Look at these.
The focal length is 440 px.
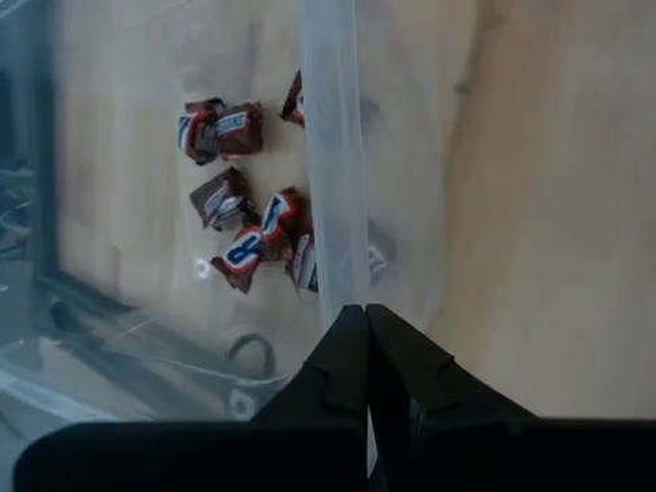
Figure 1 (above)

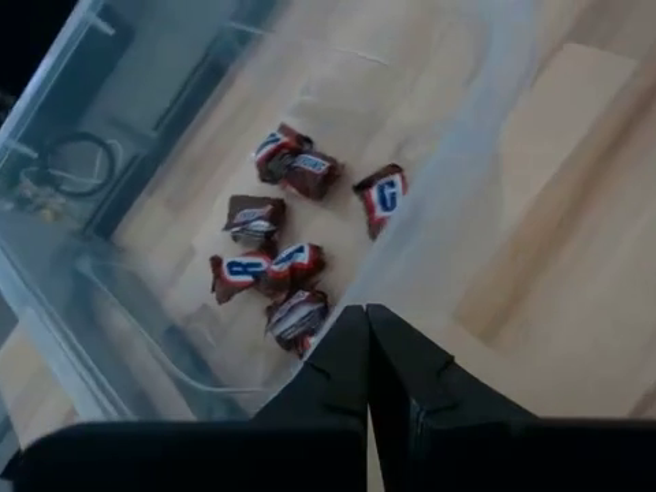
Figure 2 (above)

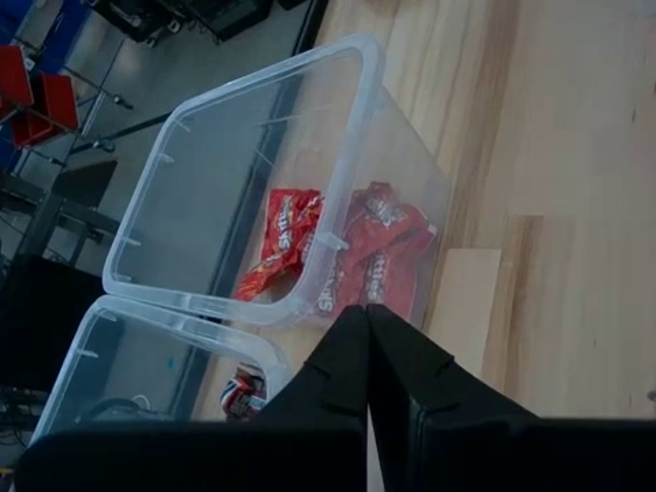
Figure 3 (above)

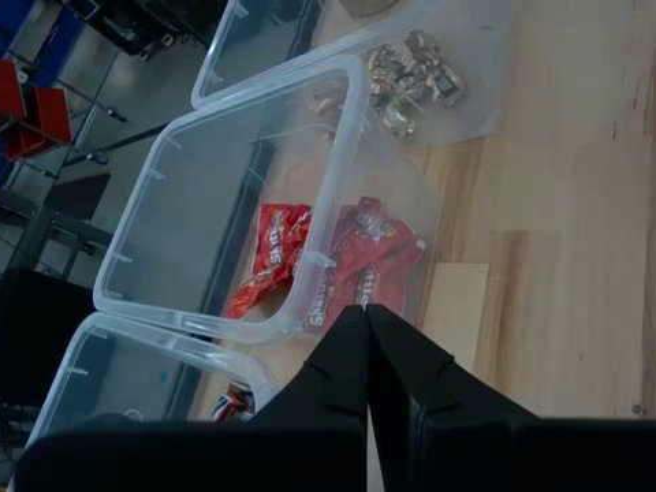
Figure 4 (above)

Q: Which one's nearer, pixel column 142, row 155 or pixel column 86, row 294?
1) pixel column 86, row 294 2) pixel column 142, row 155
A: 1
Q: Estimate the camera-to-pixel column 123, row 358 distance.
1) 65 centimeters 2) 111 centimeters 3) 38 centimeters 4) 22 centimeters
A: 3
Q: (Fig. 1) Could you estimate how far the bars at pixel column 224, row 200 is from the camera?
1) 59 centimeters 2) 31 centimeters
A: 2
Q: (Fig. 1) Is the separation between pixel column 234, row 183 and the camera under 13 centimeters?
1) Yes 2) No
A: 2
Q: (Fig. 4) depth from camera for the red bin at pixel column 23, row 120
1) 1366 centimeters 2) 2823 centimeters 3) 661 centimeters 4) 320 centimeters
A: 4
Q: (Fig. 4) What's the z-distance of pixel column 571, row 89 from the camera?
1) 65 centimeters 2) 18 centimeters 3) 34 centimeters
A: 3
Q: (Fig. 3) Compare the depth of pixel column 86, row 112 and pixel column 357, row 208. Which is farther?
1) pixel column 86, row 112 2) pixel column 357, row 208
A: 1
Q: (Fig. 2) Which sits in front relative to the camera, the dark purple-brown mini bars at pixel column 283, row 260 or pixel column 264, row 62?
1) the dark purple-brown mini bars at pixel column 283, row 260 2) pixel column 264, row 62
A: 1
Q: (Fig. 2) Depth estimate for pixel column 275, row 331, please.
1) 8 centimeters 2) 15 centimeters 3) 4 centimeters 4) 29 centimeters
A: 4
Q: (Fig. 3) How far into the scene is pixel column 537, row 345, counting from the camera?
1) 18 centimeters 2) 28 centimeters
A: 2
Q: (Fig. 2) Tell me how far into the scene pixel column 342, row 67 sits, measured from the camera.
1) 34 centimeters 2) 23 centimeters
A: 1
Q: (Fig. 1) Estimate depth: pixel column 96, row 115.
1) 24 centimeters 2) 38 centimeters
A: 2
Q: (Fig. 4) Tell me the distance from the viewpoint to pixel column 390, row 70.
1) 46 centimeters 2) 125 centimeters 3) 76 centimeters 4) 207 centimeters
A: 1
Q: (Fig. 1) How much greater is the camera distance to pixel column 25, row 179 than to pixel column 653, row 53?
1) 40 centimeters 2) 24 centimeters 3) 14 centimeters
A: 2
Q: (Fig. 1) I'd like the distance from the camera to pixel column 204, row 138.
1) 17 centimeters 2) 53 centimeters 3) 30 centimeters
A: 3
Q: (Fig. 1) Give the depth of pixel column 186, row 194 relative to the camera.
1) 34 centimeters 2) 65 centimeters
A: 1
